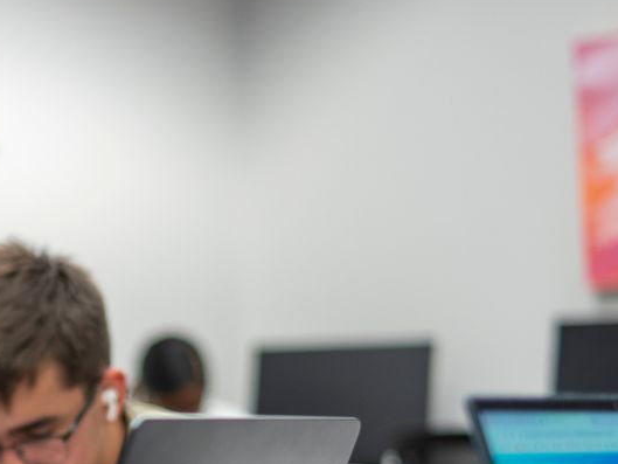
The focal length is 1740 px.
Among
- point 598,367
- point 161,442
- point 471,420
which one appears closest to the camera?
point 471,420

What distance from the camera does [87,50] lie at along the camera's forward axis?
492cm

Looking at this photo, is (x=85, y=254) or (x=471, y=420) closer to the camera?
(x=471, y=420)

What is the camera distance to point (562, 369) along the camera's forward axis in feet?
15.8

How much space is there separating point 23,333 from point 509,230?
3.38 m

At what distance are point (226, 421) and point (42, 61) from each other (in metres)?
3.44

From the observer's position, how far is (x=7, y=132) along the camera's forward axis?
4574 mm

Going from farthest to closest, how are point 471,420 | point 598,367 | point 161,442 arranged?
point 598,367 > point 161,442 > point 471,420

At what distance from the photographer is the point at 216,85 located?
5555mm

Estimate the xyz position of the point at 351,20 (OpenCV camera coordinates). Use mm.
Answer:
(123, -648, 5444)

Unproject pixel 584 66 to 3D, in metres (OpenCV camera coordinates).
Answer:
(0.76, -0.46, 5.05)

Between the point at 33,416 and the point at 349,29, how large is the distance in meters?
3.66

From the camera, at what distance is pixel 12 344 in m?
1.90

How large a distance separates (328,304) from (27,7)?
1401mm

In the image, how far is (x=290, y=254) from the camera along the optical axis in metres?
5.54

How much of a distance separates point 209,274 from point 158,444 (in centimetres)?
410

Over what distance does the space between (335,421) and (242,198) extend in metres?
4.09

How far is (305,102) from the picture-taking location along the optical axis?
5524 millimetres

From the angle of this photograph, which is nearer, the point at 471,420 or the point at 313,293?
the point at 471,420

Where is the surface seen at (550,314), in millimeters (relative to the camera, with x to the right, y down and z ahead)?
(679, 238, 5117)

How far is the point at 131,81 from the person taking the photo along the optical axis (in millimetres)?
5106

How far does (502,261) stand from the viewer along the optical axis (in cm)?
518

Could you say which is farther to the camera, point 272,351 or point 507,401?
point 272,351
